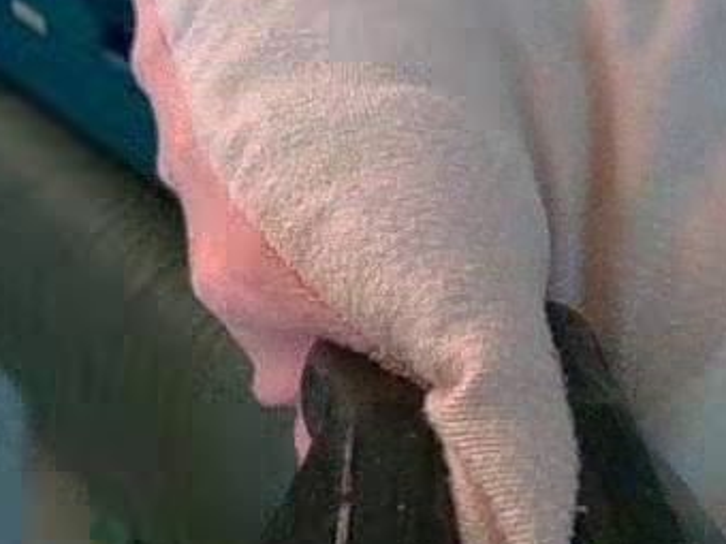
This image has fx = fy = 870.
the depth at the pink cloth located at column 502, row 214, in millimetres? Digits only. 81
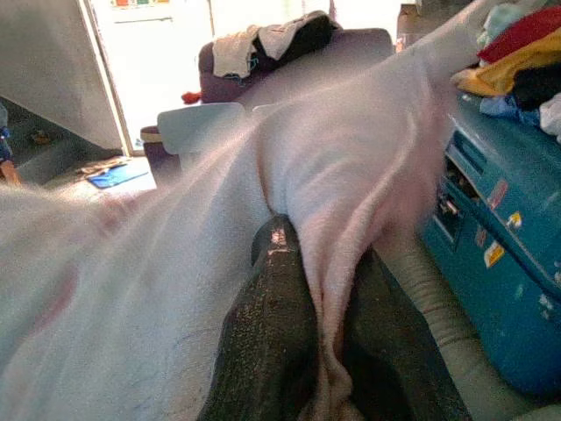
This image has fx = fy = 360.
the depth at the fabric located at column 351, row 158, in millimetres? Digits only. 96
